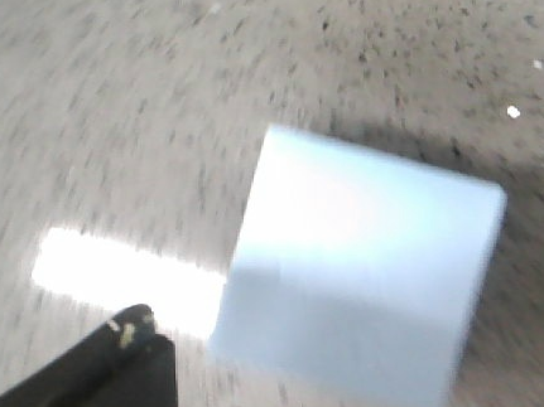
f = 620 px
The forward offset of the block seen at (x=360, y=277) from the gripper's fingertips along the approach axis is 1 inch.
